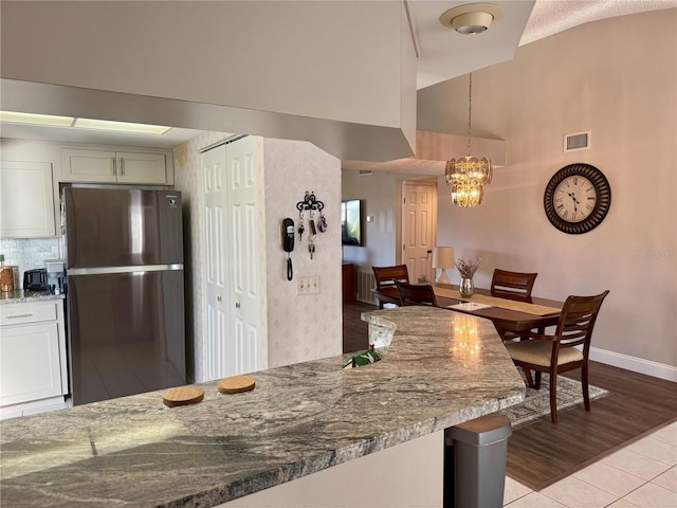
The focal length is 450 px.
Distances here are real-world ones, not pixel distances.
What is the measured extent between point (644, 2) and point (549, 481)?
3.95 metres

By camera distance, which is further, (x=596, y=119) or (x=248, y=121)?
(x=596, y=119)

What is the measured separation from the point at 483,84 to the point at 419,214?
8.30 ft

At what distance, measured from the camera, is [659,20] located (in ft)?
13.3

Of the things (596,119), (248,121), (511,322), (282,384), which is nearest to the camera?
(248,121)

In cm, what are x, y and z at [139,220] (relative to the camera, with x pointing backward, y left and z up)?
(-346, 154, 26)

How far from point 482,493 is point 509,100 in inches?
204

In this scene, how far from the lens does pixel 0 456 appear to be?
881 mm

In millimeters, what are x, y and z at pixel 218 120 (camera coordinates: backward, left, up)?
(-1008, 269, 300)

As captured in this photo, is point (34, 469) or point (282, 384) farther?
point (282, 384)

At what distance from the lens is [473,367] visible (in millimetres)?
1383

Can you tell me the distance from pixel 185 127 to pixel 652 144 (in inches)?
180

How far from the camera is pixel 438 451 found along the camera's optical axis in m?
1.20

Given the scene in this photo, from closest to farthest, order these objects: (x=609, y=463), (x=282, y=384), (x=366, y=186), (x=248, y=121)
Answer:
(x=248, y=121), (x=282, y=384), (x=609, y=463), (x=366, y=186)

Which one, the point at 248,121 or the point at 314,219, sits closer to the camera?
the point at 248,121

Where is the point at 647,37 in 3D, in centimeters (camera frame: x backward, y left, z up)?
(-414, -285, 199)

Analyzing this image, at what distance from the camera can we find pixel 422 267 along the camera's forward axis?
7.89 m

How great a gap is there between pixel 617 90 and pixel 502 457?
4.40 metres

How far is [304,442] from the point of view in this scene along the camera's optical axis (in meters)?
0.92

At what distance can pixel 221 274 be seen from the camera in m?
3.31

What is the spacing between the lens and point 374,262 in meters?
7.91

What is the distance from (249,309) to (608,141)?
12.9 ft

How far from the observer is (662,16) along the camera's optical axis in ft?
13.2
